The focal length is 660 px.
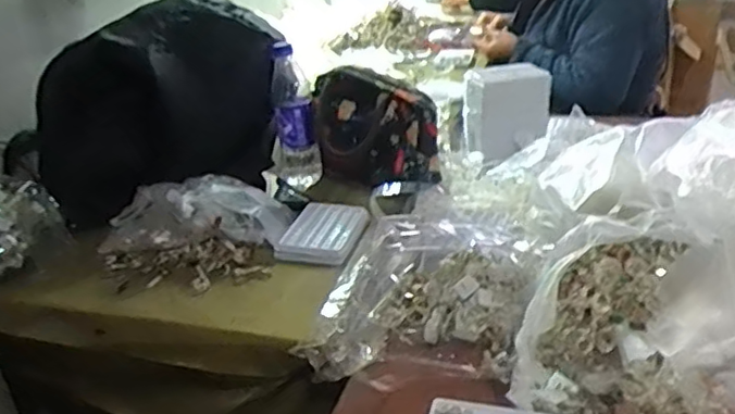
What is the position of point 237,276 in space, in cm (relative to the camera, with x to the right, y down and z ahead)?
(-16.4, 8.8, 84.7)

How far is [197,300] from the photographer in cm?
81.1

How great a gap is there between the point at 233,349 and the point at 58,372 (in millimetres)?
331

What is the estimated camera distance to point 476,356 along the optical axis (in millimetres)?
718

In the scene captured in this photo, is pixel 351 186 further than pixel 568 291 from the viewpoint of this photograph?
Yes

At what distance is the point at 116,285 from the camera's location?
2.834ft

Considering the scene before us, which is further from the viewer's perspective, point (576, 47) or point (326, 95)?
point (576, 47)

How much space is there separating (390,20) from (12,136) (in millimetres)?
1139

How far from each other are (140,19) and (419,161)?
1.743 ft

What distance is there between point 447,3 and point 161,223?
6.370 ft

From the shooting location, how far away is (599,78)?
1.511 metres

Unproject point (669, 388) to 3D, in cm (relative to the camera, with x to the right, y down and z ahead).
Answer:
(26.1, 15.7, 57.6)

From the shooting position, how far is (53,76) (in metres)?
1.141

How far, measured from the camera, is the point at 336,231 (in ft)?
2.997

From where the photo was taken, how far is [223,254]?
2.898ft

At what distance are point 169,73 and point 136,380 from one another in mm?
475

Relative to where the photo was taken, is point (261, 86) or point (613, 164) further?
point (261, 86)

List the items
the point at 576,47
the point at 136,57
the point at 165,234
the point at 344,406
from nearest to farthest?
the point at 344,406
the point at 165,234
the point at 136,57
the point at 576,47

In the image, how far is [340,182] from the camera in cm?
108.2

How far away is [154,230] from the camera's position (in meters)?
0.950

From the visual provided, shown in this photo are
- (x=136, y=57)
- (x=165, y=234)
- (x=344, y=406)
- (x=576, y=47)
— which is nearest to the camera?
(x=344, y=406)

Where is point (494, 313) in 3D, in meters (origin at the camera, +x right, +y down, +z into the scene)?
(0.140, 0.118, 0.737)

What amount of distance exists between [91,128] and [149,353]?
0.539 meters
